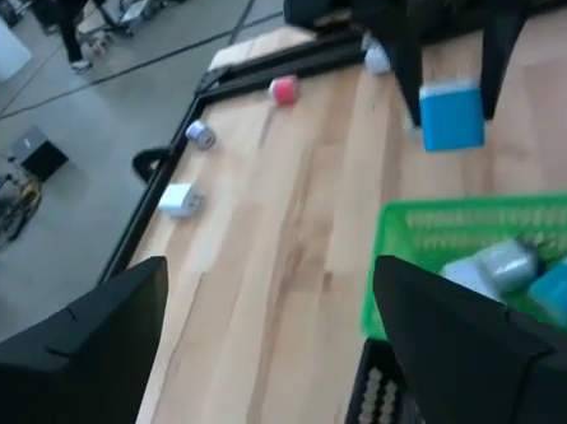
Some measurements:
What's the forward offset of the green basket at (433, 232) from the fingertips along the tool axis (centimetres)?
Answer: I'd say 20.6 centimetres.
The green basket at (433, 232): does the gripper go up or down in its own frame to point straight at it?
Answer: It's down.
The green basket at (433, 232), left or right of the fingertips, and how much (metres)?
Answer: Estimate: 0.149 metres to the right.
